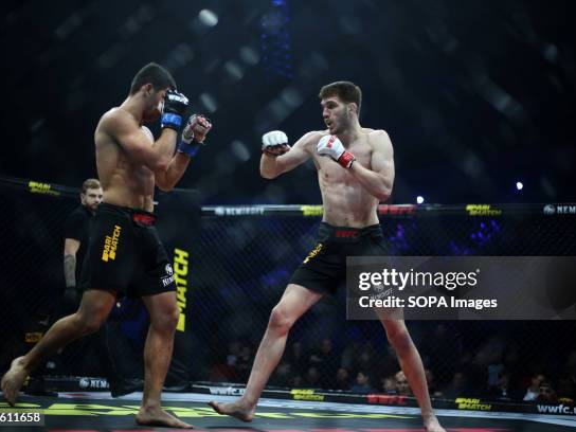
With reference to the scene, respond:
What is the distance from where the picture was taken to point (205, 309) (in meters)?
7.95

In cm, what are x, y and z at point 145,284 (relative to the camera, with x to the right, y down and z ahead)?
(-61, 29, 307)

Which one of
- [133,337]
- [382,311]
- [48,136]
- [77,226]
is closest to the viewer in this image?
[382,311]

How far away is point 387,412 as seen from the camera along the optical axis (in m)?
4.54

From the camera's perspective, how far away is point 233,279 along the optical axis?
8.56 meters

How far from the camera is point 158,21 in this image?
8969 millimetres

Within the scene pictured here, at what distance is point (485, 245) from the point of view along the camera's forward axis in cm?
806

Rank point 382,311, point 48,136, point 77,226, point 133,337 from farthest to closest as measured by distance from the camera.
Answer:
point 48,136 → point 133,337 → point 77,226 → point 382,311

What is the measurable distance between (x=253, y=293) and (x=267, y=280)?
1.05 feet

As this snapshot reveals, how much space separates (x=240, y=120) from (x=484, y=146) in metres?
3.45

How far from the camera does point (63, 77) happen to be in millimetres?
8742

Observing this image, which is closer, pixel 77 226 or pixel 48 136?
pixel 77 226

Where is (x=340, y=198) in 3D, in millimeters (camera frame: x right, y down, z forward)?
(253, -84, 3432)

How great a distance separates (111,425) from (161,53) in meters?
6.92

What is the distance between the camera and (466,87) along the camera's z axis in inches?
374

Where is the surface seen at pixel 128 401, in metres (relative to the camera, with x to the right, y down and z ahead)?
(-1.02, 1.19, 4.57)

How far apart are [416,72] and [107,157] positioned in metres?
7.34

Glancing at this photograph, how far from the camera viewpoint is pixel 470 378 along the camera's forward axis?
671 centimetres

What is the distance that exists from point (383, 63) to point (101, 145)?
286 inches

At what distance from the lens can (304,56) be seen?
9750 mm

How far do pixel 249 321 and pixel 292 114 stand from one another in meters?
3.46

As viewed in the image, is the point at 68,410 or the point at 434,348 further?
the point at 434,348

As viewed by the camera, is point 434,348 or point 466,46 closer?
point 434,348
